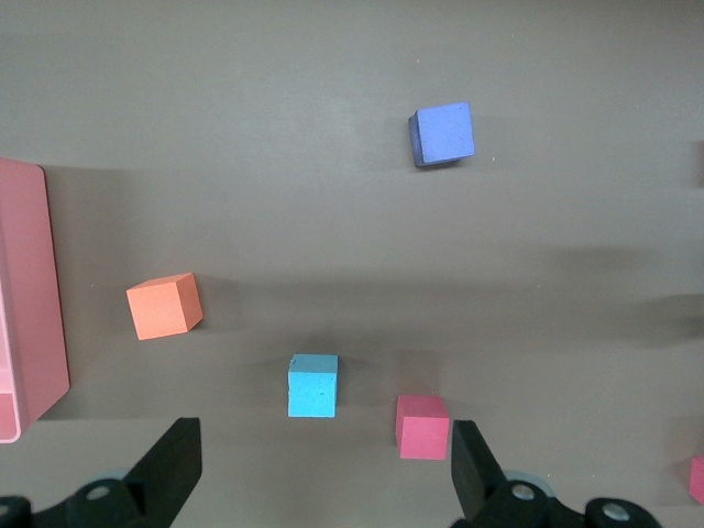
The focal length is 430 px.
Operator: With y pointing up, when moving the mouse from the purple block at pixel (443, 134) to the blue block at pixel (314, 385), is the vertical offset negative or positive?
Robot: negative
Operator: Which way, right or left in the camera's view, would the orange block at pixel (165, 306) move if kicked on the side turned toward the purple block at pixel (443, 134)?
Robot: left
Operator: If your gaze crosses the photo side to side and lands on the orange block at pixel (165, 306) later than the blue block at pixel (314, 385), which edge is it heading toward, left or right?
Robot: left
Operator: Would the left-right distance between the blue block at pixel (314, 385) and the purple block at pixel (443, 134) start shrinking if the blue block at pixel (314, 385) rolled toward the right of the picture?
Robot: yes
